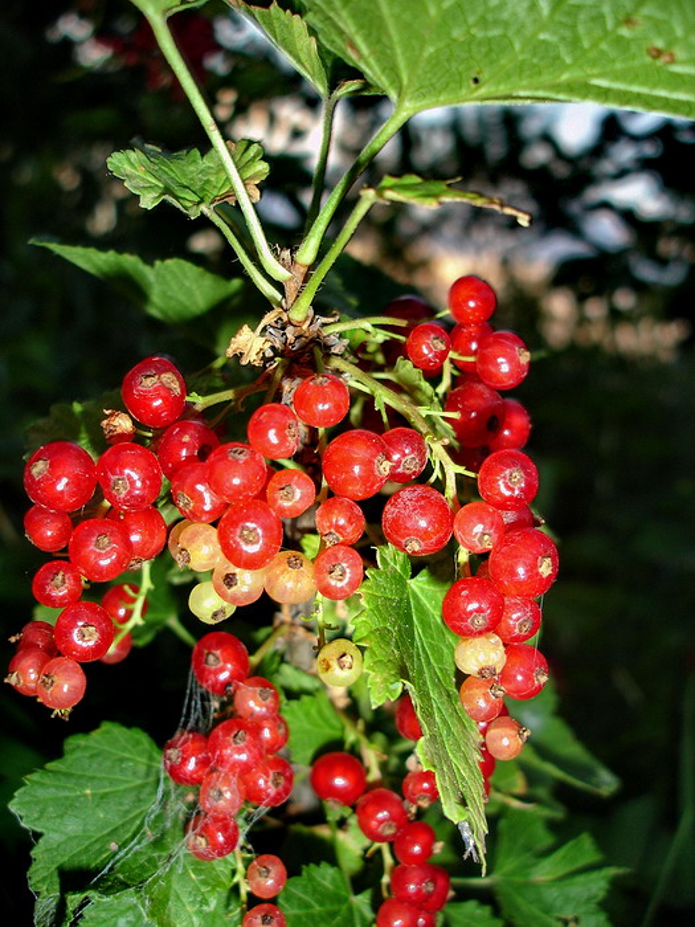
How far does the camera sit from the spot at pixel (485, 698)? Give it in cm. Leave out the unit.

16.3

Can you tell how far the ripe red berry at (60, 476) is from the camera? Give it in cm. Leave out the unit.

16.2

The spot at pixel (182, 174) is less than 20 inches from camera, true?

yes

